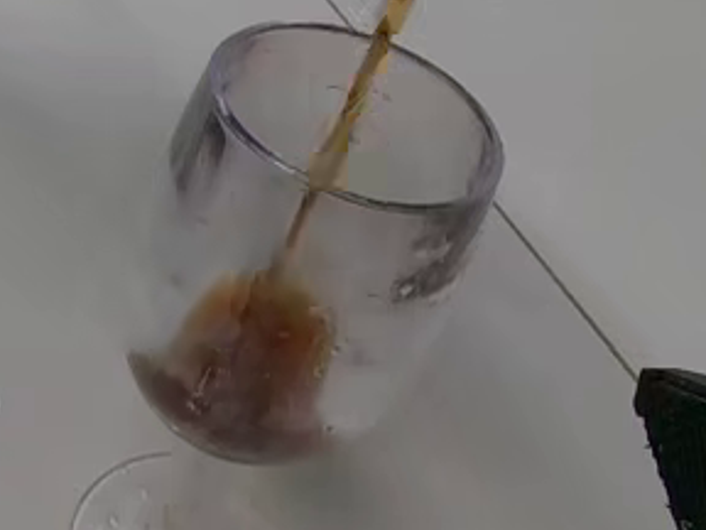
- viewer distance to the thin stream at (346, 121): 20.5 cm
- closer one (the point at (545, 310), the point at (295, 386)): The point at (295, 386)
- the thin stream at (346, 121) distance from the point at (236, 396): 6.2 cm
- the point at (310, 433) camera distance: 21.1 cm
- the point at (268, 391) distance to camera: 20.0 cm
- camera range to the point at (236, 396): 20.0 cm
